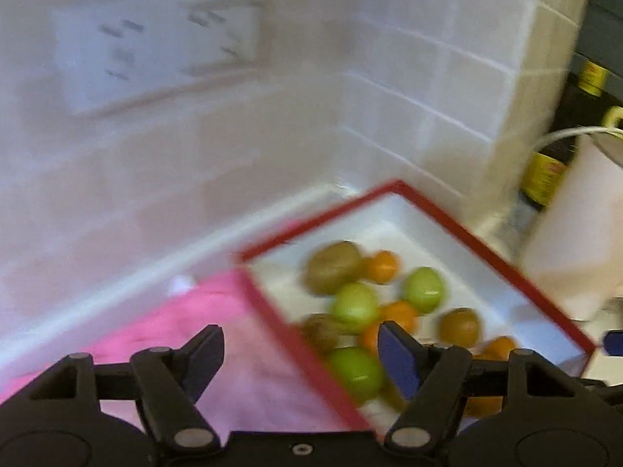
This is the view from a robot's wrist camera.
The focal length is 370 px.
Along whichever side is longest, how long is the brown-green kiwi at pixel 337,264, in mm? Best guess, 64 mm.
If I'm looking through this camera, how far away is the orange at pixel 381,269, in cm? Looks like 38.4 cm.
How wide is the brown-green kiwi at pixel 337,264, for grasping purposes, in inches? Maybe 1.7 in.
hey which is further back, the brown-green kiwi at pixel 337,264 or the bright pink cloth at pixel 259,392 The brown-green kiwi, I'd say.
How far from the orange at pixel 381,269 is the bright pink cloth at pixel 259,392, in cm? Close to 17.7 cm.
